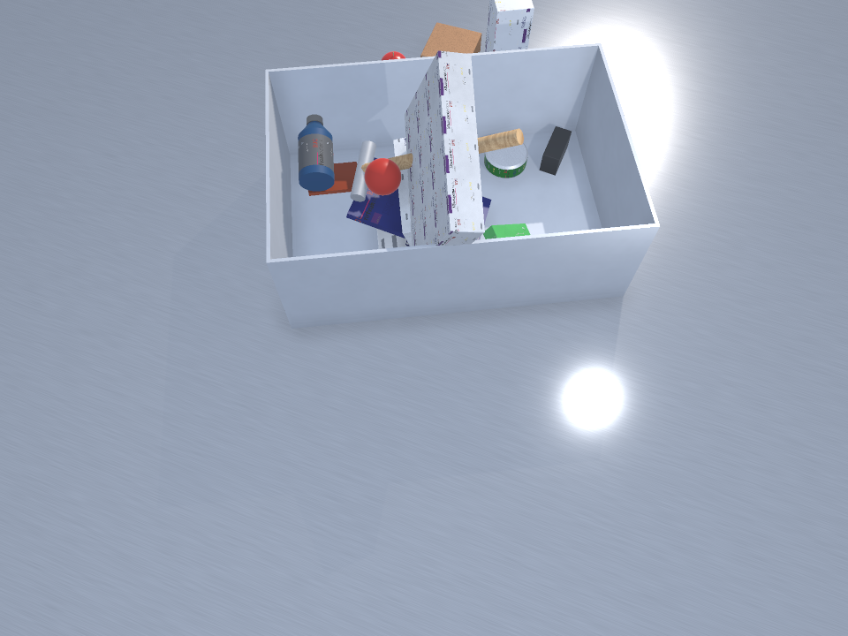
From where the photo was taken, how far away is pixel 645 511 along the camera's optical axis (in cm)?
108.0

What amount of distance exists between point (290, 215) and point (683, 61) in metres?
0.931

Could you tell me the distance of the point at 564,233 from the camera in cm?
105.4

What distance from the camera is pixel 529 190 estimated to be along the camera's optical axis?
4.467 ft

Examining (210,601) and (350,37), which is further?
(350,37)

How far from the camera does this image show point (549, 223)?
1.325 meters

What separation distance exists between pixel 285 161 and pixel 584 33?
757mm

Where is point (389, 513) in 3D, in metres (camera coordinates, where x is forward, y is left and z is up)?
(1.078, 0.054, -0.305)

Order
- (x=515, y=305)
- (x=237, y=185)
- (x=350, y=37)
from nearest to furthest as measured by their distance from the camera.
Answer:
1. (x=515, y=305)
2. (x=237, y=185)
3. (x=350, y=37)

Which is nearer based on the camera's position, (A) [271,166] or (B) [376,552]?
(B) [376,552]

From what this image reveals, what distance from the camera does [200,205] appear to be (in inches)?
53.11

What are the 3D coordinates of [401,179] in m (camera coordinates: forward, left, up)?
(1.223, 0.040, 0.244)

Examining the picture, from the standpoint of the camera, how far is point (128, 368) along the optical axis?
119.1 cm

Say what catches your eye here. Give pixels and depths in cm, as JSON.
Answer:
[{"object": "can", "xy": [506, 161], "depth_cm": 135.0}]

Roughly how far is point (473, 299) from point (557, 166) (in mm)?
351

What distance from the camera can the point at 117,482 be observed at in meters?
1.100

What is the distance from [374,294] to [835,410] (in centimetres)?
79.4

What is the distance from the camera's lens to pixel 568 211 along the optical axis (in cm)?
133.8
